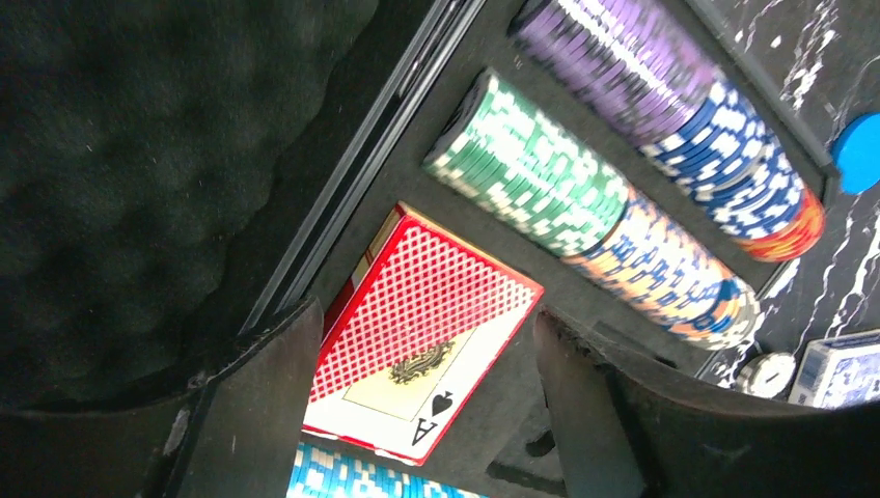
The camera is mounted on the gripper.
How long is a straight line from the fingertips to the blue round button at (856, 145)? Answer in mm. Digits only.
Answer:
304
